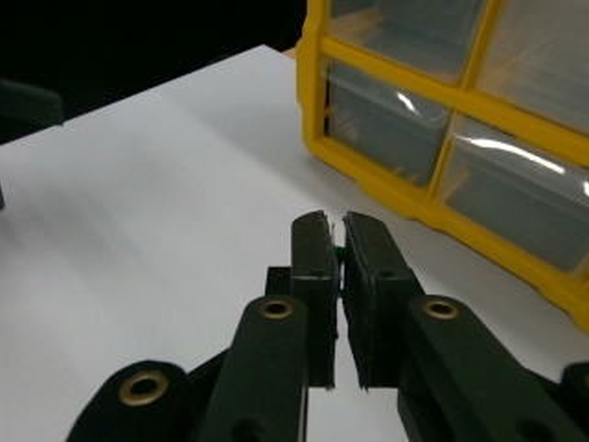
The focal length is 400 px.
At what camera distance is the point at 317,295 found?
0.08m

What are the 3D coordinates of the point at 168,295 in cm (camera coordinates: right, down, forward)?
(-9.2, 5.4, 29.3)

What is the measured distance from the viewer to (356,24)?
0.29 meters

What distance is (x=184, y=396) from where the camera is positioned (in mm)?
56

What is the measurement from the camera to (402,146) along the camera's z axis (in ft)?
1.04

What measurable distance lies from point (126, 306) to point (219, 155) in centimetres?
18.0

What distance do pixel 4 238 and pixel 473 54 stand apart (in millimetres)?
379

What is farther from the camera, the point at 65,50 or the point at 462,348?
the point at 65,50

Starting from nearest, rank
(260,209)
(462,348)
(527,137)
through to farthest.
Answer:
(462,348)
(527,137)
(260,209)

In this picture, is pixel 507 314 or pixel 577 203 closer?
pixel 577 203

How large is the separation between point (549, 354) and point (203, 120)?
0.39m

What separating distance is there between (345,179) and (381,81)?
0.11 metres

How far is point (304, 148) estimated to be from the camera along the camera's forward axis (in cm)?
41.1

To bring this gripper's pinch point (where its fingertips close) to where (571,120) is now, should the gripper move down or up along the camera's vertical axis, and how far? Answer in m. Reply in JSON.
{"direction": "up", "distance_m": 0.063}

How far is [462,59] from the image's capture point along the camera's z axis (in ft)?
0.80

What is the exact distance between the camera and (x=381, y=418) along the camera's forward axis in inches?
9.10

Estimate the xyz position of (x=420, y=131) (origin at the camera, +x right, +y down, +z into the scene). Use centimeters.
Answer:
(9.4, -6.7, 29.6)

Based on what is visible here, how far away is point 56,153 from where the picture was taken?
412mm

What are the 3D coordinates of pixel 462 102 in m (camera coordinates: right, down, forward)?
(0.107, -0.075, 0.251)

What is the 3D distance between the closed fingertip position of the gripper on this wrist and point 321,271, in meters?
0.03

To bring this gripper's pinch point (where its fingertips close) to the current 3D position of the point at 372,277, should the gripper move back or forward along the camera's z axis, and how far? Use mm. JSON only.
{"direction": "back", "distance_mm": 35}

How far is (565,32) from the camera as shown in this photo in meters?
0.20

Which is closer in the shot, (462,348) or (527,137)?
(462,348)

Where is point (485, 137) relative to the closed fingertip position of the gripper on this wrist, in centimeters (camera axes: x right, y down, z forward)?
(10.9, -5.9, 13.7)

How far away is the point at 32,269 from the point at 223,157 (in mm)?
191

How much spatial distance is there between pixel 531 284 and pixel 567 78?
0.496 ft

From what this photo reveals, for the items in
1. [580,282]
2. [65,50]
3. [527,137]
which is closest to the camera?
[527,137]
